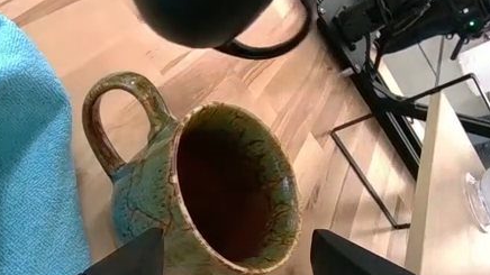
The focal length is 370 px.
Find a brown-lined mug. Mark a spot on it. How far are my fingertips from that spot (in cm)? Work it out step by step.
Where the fingertips would meet: pixel (245, 247), depth: about 11.0 cm
Brown-lined mug: pixel (205, 186), depth: about 27.3 cm
Ahead = object depth - fingertip depth = 27.3 - 11.0 = 16.3 cm
Right of the fingertips: about -1.5 cm
Down from the fingertips: about -1.7 cm
Total distance = sqrt(ahead^2 + right^2 + down^2) = sqrt(16.3^2 + (-1.5)^2 + (-1.7)^2) = 16.5 cm
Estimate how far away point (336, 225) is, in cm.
47.7
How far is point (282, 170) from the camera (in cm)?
24.3
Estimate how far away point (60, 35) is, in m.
0.285
